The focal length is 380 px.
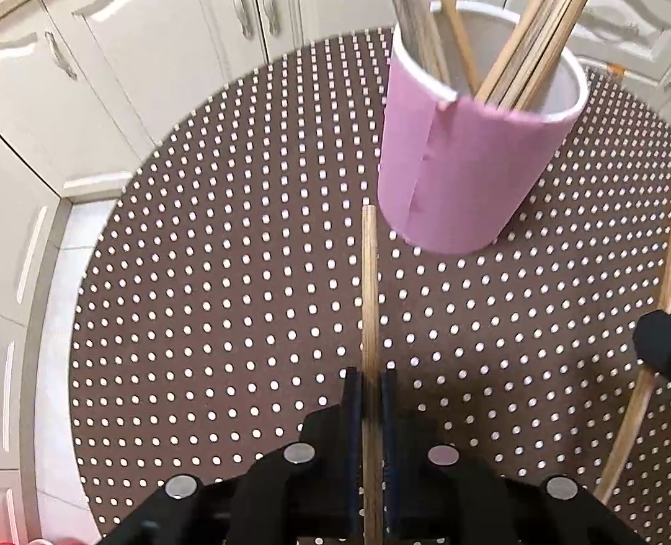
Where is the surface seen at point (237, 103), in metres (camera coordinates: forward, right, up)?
(0.260, -0.075, 0.126)

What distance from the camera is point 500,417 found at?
0.552 ft

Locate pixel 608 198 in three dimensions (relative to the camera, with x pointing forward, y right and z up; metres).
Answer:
(0.213, 0.187, 0.054)

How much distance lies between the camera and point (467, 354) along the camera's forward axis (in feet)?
0.596

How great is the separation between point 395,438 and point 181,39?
28.27 inches

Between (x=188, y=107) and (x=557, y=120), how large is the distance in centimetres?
78.7

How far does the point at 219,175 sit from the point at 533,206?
19.8 centimetres

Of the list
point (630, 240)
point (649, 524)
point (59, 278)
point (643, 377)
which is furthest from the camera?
point (59, 278)

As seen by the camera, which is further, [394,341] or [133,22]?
[133,22]

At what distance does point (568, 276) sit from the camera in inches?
7.63

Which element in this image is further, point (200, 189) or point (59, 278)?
point (59, 278)

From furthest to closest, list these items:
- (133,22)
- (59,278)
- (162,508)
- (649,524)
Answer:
1. (59,278)
2. (133,22)
3. (649,524)
4. (162,508)

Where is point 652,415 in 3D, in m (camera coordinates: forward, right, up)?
(0.158, 0.188, -0.085)

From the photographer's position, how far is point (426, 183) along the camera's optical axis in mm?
155

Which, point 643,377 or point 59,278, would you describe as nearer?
point 643,377

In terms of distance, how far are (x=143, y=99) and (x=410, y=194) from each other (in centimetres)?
75.8

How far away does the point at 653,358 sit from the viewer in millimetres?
86

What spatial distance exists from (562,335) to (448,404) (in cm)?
7.6

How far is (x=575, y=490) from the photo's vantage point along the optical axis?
0.179 feet

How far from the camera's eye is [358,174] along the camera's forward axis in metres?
0.226

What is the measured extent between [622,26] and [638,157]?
1.565 feet

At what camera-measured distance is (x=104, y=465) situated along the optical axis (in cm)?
16.7

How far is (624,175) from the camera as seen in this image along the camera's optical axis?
0.724ft
